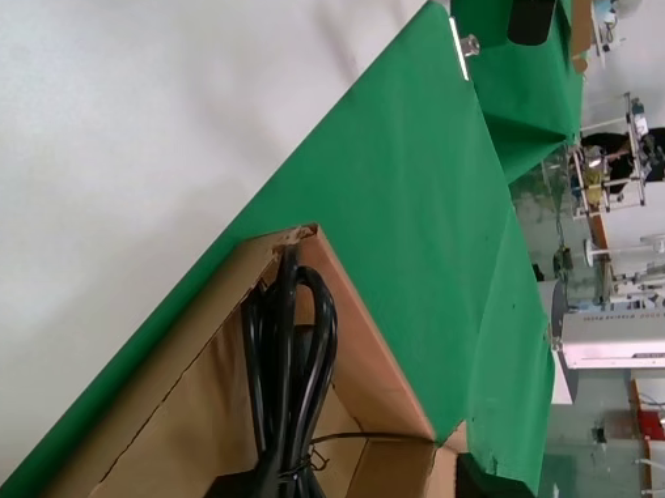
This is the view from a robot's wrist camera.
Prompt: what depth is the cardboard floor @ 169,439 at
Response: 22.3 cm.

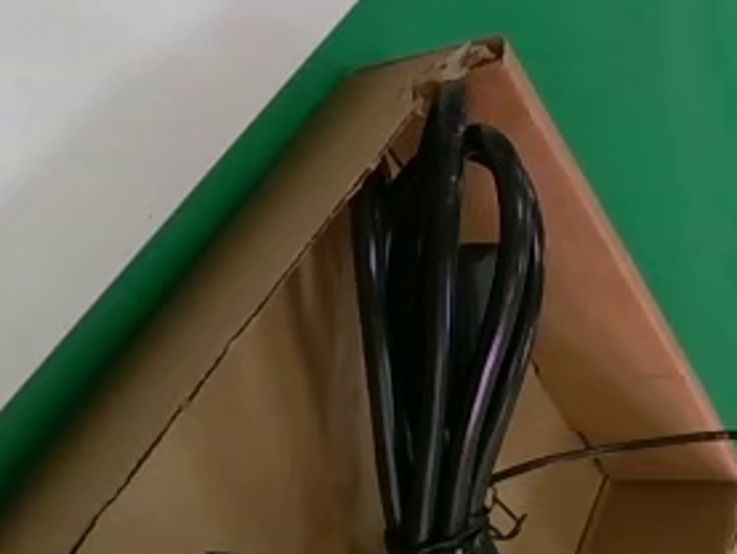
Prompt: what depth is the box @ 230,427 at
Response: 24.8 cm.

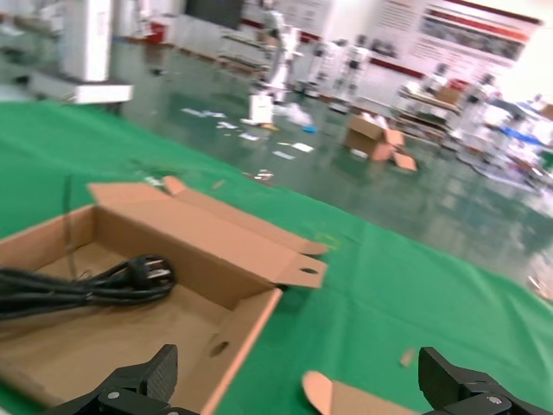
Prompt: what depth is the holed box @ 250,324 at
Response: 30.4 cm.

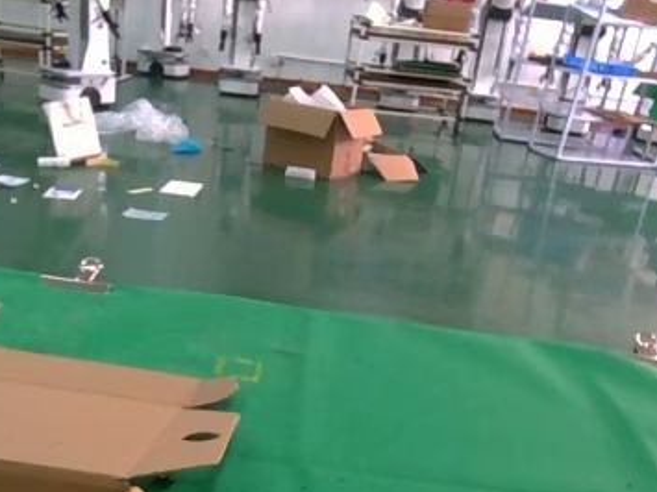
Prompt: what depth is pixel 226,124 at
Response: 510.1 cm.

